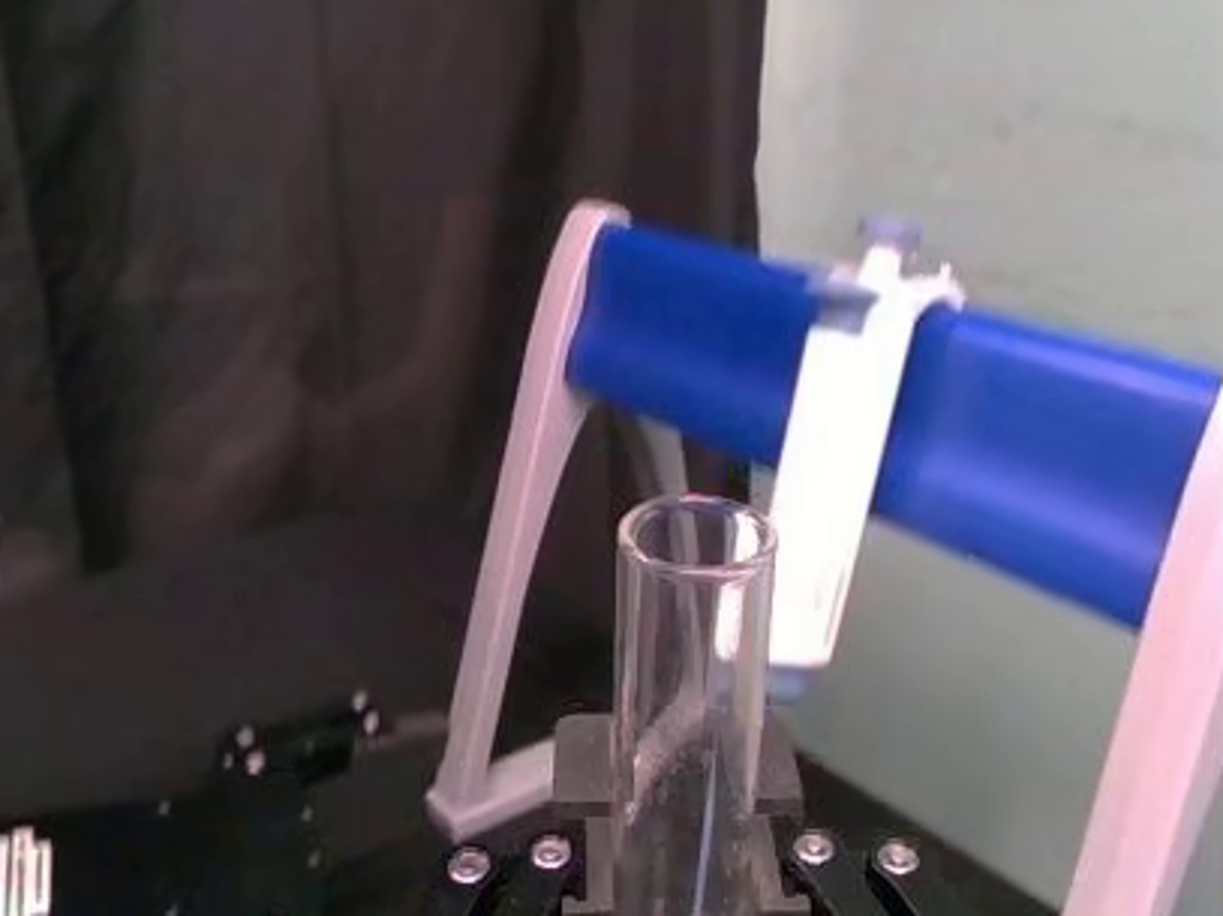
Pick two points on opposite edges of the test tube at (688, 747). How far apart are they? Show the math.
Actual size ≈ 1.6 cm
Endpoints: (615, 746), (759, 749)
Size in pixels = √((759 − 615)² + (749 − 746)²) = 144 px
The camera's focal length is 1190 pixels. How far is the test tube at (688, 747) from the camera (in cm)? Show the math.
Depth = focal length × actual size / size in pixels = 1190 × 1.6 / 144 = 13.2 cm
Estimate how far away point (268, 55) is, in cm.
73.2
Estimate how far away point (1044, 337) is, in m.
0.333
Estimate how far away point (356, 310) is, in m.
0.820
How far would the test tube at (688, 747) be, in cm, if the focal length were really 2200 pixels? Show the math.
Depth = focal length × actual size / size in pixels = 2200 × 1.6 / 144 = 24.4 cm
